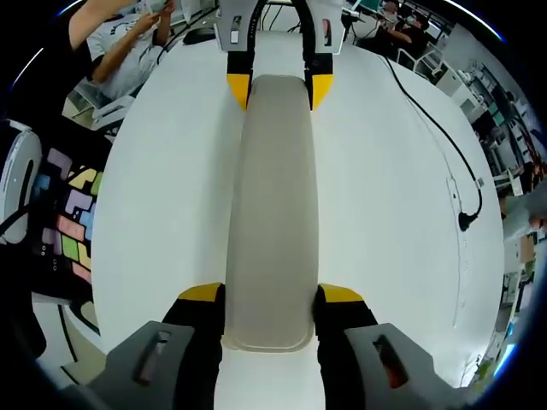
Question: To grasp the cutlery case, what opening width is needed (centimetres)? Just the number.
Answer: 5.2

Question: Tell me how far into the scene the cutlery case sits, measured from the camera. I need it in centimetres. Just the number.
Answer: 10.6

